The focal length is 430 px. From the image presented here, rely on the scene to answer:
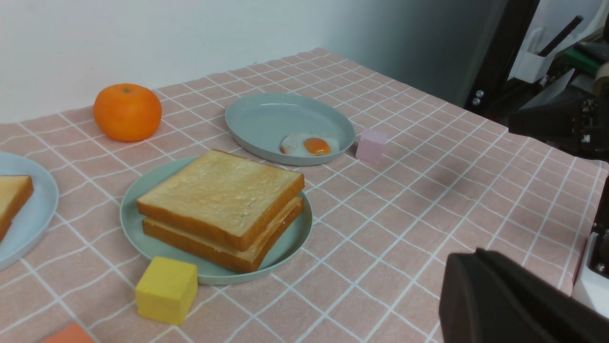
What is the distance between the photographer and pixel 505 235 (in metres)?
0.574

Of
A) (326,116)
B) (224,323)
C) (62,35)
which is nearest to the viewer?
(224,323)

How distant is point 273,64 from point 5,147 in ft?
1.690

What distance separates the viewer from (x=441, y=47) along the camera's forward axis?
5.161ft

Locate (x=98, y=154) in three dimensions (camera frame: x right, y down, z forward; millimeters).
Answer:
(-265, -29, 545)

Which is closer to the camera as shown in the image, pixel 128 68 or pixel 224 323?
pixel 224 323

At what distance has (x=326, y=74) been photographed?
954 millimetres

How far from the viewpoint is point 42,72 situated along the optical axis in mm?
552

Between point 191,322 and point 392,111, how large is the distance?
619 mm

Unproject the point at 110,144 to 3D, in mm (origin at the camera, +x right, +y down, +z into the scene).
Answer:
(-261, -42, 570)

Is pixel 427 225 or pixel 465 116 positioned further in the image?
pixel 465 116

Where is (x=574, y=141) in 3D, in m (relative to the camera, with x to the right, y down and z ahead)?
(0.261, -0.034, 0.424)

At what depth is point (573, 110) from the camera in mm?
419

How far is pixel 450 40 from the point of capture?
1589 mm

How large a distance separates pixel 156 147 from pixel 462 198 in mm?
443

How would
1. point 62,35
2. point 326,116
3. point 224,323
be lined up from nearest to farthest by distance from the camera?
point 224,323, point 62,35, point 326,116

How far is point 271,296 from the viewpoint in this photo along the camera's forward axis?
41.5 cm

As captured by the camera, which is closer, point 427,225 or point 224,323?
point 224,323

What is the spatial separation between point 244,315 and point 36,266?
18.6cm

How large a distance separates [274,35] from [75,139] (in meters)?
0.445

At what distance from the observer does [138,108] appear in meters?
0.546

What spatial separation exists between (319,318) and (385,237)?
0.172 m

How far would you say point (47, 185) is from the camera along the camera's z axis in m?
0.454
